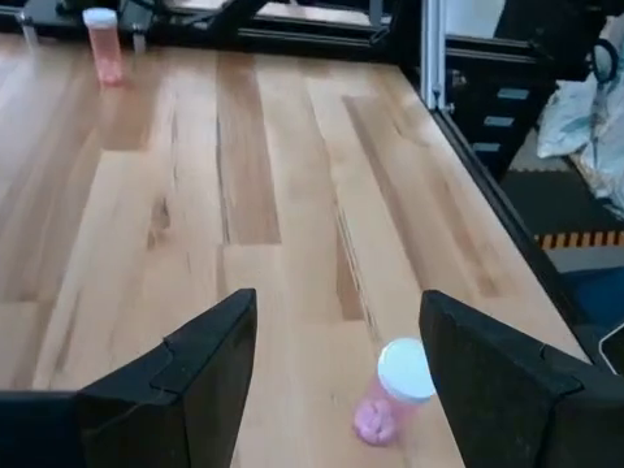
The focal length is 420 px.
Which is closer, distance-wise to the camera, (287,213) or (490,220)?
(287,213)

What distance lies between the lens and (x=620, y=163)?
2056 mm

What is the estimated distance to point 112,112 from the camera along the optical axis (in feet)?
1.216

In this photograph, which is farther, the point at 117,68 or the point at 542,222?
the point at 542,222

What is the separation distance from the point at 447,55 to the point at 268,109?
0.871 ft

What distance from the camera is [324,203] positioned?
0.329 meters

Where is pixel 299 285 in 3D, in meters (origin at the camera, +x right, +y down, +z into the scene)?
(-0.008, 0.033, 0.270)

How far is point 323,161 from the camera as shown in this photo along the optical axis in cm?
36.8

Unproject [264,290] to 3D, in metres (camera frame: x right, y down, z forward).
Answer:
(-0.030, 0.035, 0.263)

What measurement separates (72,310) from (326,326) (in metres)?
0.145

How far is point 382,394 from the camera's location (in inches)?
7.00

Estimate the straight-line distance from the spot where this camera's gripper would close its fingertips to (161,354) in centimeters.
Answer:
5.3

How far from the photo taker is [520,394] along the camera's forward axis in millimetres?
66

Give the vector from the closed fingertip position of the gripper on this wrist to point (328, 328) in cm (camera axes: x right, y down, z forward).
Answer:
(0.0, 3.6, 14.2)

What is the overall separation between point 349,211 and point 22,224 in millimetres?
224

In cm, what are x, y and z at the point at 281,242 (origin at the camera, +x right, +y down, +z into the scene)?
(-2.1, 0.6, 29.3)

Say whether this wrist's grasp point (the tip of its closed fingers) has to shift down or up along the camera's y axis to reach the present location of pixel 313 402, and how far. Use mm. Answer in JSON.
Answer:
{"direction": "down", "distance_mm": 68}

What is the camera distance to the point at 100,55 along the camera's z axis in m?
0.383

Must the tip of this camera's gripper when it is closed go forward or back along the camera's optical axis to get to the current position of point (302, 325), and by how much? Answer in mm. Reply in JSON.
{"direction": "forward", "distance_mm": 140}

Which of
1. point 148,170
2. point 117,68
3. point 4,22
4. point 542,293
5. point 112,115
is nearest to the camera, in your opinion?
point 542,293

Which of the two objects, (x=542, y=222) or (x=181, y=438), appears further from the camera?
(x=542, y=222)

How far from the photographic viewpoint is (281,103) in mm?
427

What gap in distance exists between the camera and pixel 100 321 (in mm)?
231

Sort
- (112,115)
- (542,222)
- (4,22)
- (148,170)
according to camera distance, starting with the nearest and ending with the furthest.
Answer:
(148,170), (112,115), (4,22), (542,222)

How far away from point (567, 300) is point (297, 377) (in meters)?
0.201

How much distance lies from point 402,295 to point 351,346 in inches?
2.13

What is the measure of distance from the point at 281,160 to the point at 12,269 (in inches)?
8.17
